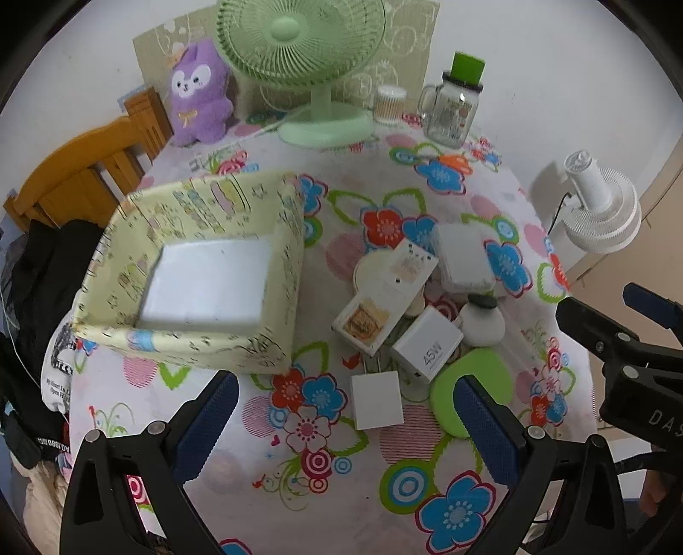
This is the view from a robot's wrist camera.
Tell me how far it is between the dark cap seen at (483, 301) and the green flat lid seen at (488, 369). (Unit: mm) 69 mm
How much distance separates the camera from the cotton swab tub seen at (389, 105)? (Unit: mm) 383 mm
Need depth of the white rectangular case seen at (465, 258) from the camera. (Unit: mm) 255 mm
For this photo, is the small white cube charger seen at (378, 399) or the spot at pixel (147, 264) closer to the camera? the small white cube charger seen at (378, 399)
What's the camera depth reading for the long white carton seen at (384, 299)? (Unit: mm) 230 mm
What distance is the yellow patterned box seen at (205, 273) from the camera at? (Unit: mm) 261 mm
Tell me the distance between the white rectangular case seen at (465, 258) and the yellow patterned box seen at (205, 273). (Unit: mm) 283 mm
